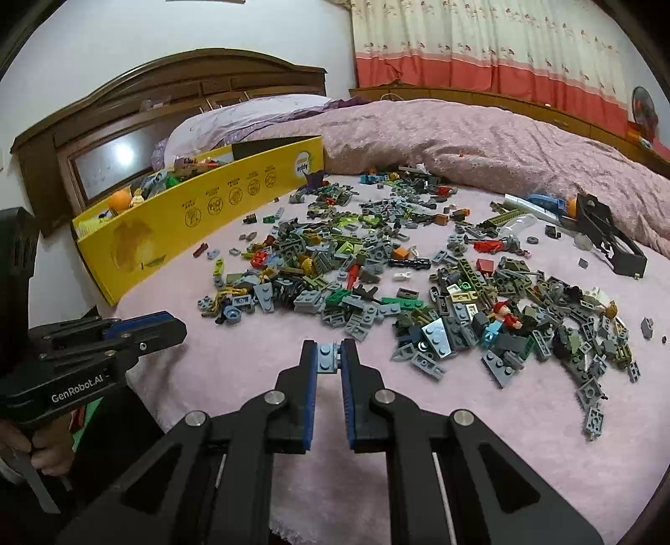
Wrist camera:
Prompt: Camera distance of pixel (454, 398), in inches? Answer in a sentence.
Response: Pixel (454, 398) is at a depth of 4.8 in.

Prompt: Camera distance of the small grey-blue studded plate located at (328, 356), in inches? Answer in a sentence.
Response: The small grey-blue studded plate located at (328, 356) is at a depth of 4.5 in.

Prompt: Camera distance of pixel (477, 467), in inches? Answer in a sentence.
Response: Pixel (477, 467) is at a depth of 1.7 in.

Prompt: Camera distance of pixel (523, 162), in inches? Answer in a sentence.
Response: Pixel (523, 162) is at a depth of 13.0 in.

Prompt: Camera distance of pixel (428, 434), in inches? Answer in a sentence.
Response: Pixel (428, 434) is at a depth of 2.4 in.

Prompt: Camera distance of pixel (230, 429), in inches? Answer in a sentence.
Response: Pixel (230, 429) is at a depth of 2.5 in.

